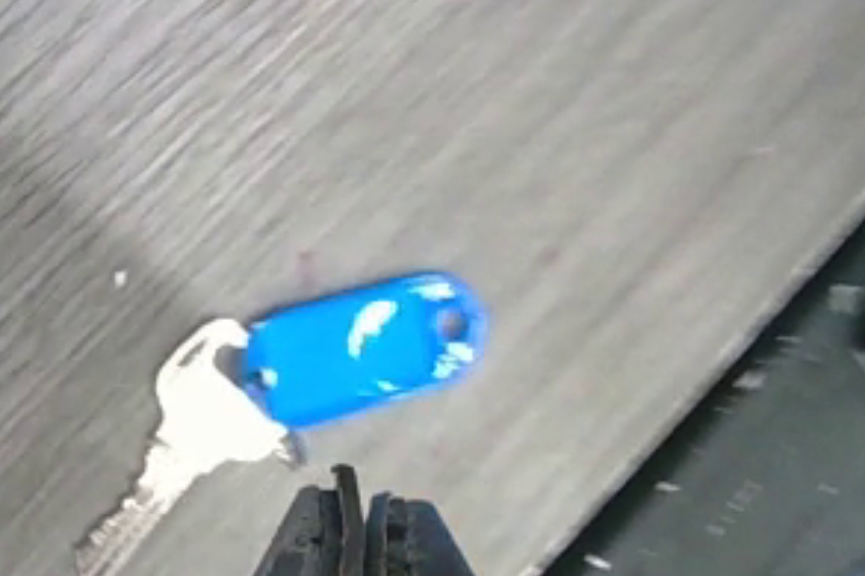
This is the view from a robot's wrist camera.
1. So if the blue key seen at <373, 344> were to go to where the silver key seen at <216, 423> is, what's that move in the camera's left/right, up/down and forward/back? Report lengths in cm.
2.8cm to the left, 1.4cm down, 0.6cm back
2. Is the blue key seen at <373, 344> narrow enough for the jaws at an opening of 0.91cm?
no
